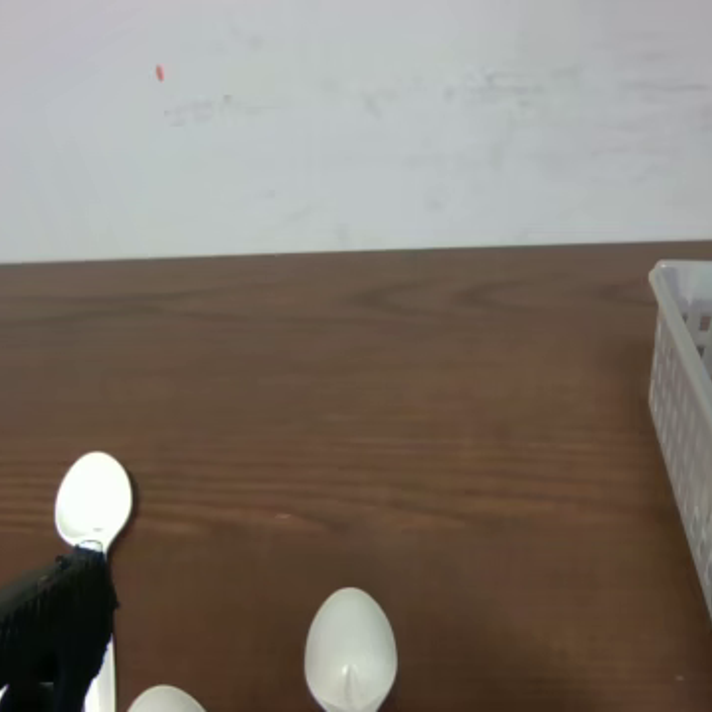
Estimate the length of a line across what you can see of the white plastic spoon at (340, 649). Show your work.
True size ≈ 3.7 cm
Opposite edges: (307, 649), (396, 649)
Size in the image = 396 - 307 = 89 px
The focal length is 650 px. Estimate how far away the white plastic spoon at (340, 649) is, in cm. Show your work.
Depth = focal length × true size / size in the image = 650 × 3.7 / 89 = 27.0 cm
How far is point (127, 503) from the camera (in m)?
0.335
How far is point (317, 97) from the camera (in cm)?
53.3
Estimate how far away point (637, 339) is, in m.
0.471
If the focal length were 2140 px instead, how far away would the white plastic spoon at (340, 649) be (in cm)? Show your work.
Depth = focal length × true size / size in the image = 2140 × 3.7 / 89 = 89.0 cm
